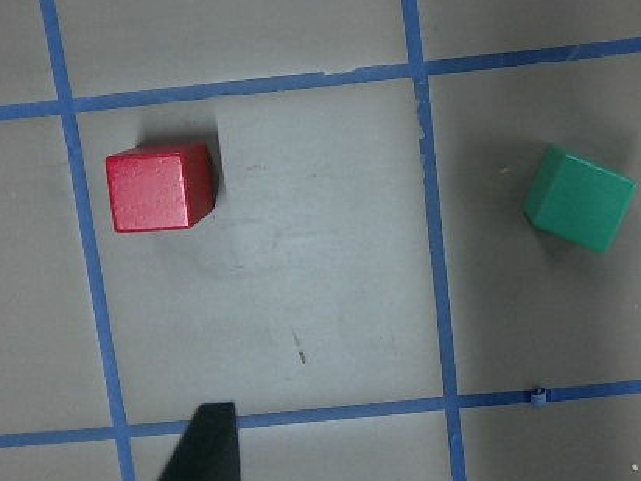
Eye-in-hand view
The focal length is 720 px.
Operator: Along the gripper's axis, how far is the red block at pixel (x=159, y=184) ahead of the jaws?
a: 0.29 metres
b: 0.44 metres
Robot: a
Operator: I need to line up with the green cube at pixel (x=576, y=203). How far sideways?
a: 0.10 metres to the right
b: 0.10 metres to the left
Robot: a
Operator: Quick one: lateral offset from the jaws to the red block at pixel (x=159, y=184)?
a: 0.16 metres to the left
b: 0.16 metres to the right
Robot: a
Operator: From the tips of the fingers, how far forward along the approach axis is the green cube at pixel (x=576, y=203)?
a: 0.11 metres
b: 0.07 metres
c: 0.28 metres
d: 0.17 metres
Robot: c
